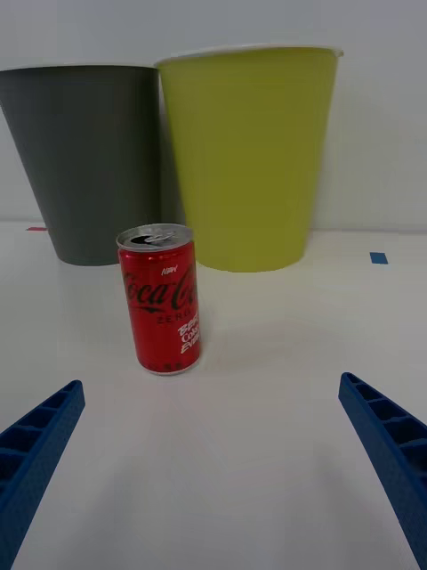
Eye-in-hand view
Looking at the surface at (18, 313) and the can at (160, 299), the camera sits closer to the can at (160, 299).
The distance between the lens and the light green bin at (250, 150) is 34.9 centimetres.
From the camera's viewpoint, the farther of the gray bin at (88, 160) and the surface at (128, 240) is the gray bin at (88, 160).
